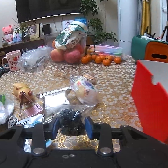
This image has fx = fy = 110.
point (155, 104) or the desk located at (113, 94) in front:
point (155, 104)
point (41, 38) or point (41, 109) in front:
point (41, 109)
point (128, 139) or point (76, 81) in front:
point (128, 139)
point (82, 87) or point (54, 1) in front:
point (82, 87)
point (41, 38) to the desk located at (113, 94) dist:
1628 mm
